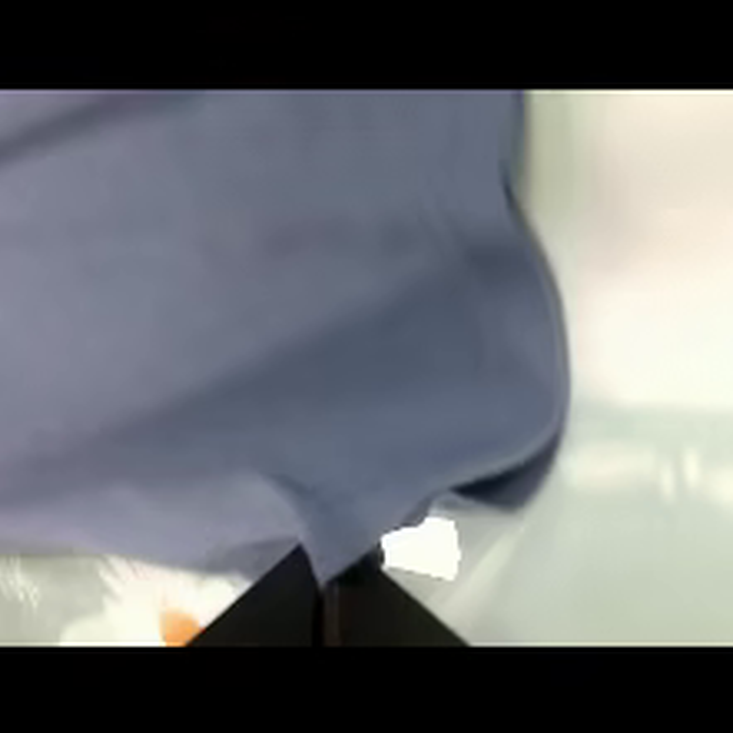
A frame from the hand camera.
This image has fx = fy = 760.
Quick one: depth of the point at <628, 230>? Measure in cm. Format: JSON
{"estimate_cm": 17.9}
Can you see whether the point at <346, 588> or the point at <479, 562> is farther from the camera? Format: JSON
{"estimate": "point at <479, 562>"}
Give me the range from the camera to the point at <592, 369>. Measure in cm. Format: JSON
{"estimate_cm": 19.8}
